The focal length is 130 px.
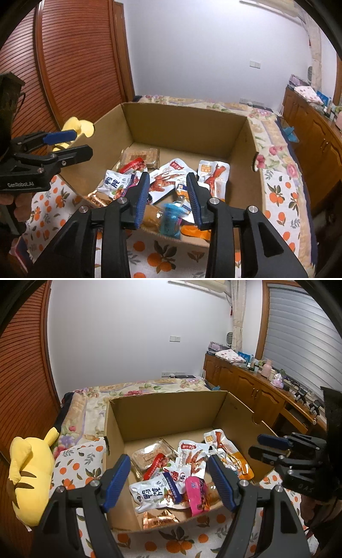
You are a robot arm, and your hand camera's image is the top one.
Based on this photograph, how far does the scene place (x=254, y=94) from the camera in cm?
160.1

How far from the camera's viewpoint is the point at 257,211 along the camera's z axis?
6.1 centimetres

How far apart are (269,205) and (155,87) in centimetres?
221.6

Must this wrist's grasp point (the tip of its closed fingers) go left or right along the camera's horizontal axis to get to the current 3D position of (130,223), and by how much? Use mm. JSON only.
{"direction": "left", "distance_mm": 22}

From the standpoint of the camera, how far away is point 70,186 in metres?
0.191

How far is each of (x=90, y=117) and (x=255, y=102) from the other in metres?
2.170

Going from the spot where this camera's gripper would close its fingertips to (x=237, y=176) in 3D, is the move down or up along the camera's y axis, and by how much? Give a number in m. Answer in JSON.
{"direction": "down", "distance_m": 0.025}

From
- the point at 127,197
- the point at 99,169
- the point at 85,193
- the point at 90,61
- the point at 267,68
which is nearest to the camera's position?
the point at 127,197

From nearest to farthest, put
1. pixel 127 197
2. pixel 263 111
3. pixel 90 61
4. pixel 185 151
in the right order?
1. pixel 127 197
2. pixel 185 151
3. pixel 90 61
4. pixel 263 111

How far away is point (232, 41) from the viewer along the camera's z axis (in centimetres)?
123.3

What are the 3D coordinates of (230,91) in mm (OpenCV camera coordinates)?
(958, -762, 1734)

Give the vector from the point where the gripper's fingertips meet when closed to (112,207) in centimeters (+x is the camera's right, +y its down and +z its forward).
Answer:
(-3.4, 0.3, -6.2)

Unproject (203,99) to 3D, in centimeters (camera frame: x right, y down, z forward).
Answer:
(57.7, -67.5, 197.5)

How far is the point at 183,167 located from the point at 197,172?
0.112 ft

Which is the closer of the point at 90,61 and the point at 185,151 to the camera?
the point at 185,151

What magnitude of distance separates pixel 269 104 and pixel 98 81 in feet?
7.530

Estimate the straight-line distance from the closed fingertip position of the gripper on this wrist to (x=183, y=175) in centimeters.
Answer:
14.1

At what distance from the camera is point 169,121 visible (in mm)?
305

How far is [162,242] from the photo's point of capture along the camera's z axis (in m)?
0.175

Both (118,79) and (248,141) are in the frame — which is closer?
(248,141)

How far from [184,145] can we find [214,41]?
1.811 metres

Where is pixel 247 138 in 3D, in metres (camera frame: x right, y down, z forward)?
(0.143, -0.006, 0.205)

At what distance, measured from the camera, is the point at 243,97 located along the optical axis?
66.97 inches

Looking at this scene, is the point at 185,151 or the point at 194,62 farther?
the point at 194,62

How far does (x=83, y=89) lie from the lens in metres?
0.747

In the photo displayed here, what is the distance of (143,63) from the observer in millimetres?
1871

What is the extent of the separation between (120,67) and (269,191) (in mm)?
1324
